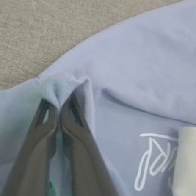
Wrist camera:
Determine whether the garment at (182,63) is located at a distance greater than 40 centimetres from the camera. Nope
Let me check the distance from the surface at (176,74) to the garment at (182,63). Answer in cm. They're about 1.4 centimetres apart.
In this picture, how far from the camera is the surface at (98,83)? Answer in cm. Depth: 14.4 centimetres.
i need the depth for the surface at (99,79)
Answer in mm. Maybe 146 millimetres.
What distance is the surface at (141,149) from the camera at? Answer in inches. Estimated at 5.9 inches.
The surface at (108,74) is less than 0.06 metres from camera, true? Nope
